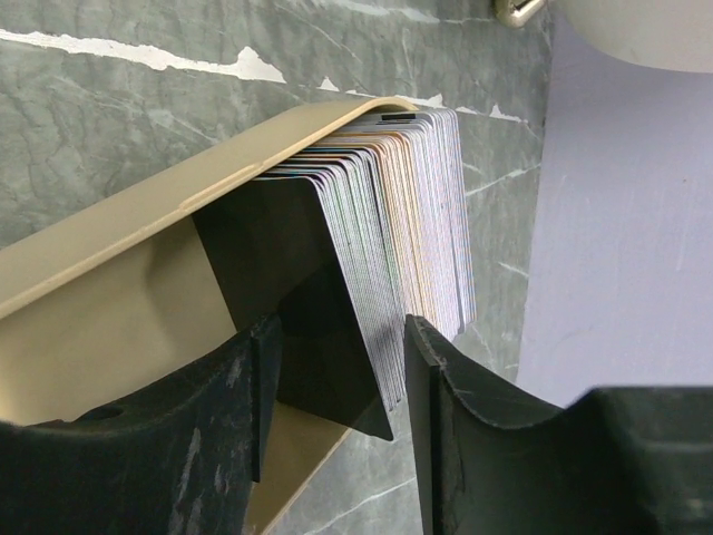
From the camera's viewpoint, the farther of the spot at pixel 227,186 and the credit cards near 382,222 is the credit cards near 382,222.
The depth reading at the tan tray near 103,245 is 9.7 centimeters.
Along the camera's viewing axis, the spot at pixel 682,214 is 33.4 centimeters out.
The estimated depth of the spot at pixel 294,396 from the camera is 17.0 centimeters.
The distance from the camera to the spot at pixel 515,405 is 7.6 centimeters.
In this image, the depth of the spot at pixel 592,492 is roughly 3.4 centimeters.
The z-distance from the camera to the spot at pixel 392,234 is 14.1 centimeters.
